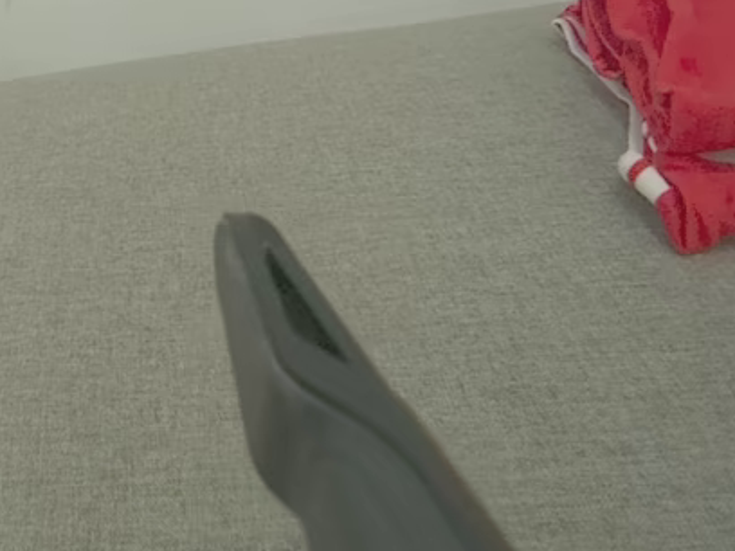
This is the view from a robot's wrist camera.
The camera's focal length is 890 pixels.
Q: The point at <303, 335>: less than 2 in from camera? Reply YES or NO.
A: NO
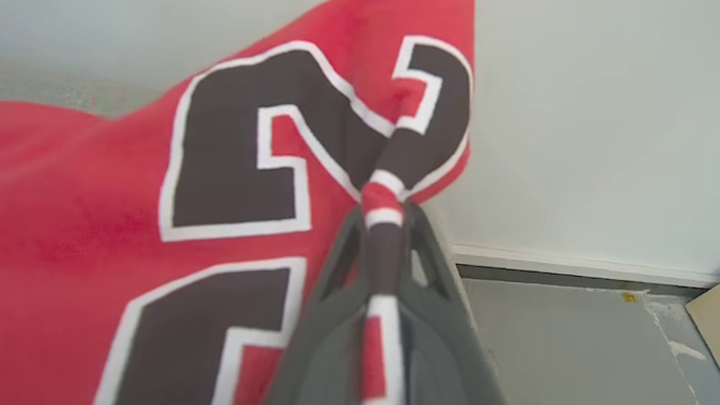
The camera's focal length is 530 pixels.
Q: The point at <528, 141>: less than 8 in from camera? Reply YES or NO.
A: NO
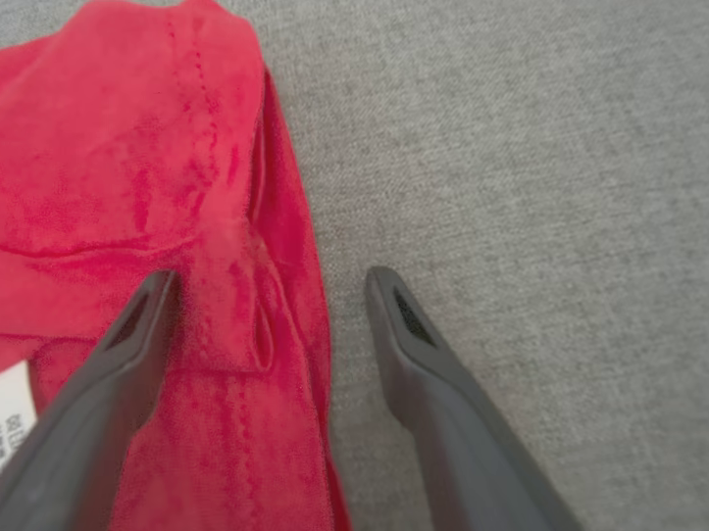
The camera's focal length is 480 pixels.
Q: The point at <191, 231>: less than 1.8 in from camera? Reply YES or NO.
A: NO
